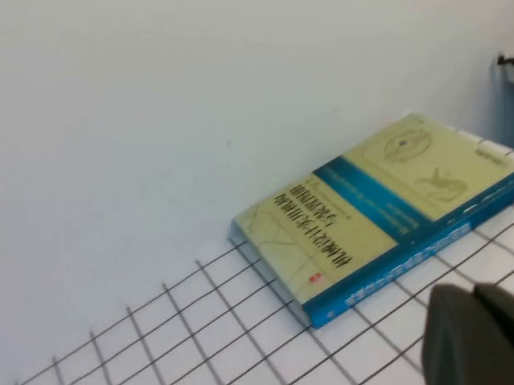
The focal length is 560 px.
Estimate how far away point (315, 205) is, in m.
0.643
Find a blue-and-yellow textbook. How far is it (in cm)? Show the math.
Location: (380, 208)
Edges: (275, 273), (478, 144)
Span in pixels = sqrt((478 - 275)**2 + (273 - 144)**2) = 241 px
True span ~ 27.0 cm
Distance from the camera = focal length * true span / span in pixels = 560 * 27.0 / 241 = 62.7 cm
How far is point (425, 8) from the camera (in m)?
0.664
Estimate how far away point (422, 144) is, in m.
0.665
